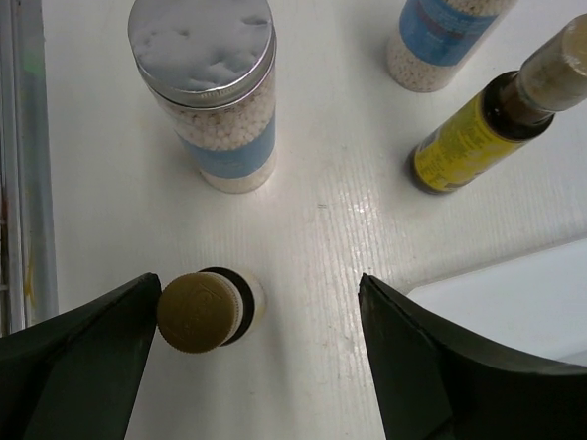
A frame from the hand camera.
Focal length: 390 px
<question>Fingertips to the blue label near (439, 34): how far, in centimeters?</question>
<answer>The distance from the fingertips to the blue label near (439, 34) is 20.0 centimetres.</answer>
